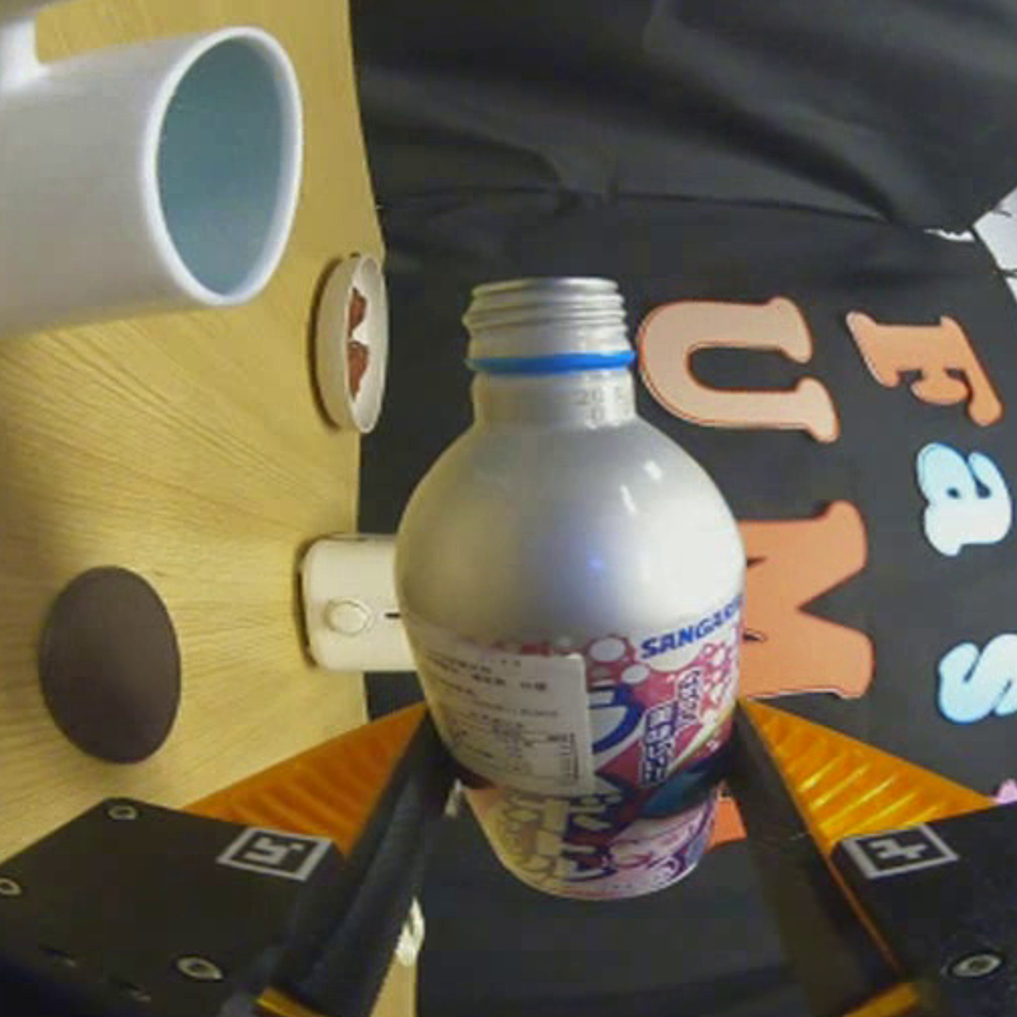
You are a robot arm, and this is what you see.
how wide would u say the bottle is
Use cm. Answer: The bottle: about 6.0 centimeters.
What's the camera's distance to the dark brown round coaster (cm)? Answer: Estimated at 18.7 centimeters.
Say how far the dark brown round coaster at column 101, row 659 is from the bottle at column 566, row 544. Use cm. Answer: I'd say 20.4 centimeters.
